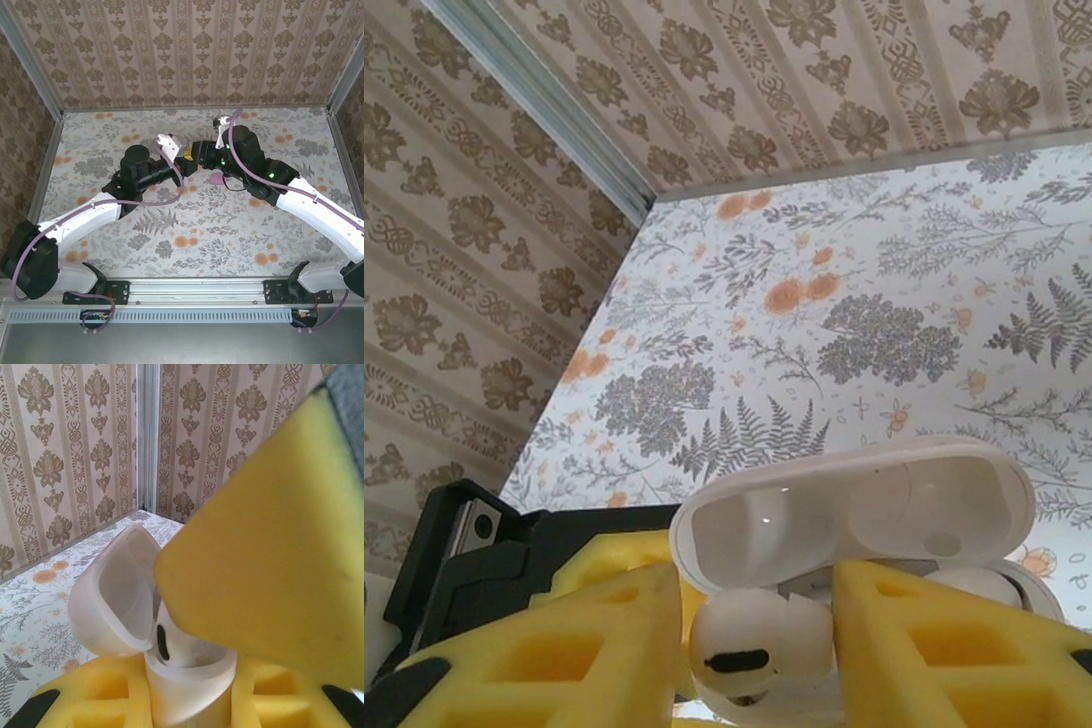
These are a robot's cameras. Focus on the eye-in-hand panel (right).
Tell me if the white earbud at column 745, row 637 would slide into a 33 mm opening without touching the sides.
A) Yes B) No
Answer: A) Yes
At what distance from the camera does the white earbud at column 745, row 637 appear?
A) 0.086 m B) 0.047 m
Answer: A) 0.086 m
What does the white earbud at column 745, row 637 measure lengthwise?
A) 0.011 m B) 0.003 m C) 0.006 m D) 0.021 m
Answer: D) 0.021 m
